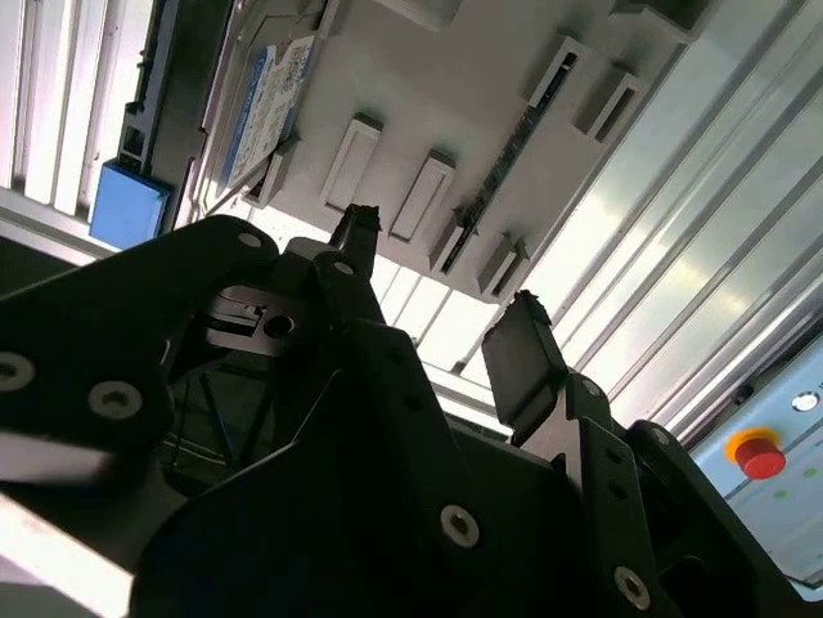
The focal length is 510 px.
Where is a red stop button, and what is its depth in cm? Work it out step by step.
Location: (759, 456)
Endpoints: (744, 473), (773, 444)
Apparent size = sqrt((773 - 744)**2 + (473 - 444)**2) = 41 px
True size ~ 2.9 cm
Depth = focal length * true size / apparent size = 510 * 2.9 / 41 = 36.1 cm
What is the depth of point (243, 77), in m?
0.16
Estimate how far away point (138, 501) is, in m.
0.06
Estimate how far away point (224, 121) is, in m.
0.16
